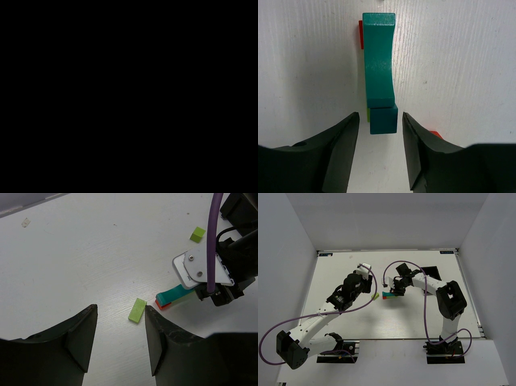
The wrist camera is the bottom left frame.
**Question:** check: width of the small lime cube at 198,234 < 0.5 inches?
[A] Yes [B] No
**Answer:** [B]

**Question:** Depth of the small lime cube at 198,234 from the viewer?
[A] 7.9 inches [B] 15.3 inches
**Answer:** [B]

